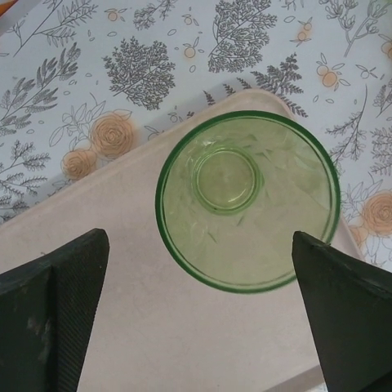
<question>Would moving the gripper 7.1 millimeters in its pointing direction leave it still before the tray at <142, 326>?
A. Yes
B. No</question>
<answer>A</answer>
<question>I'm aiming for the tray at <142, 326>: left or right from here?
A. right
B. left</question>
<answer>B</answer>
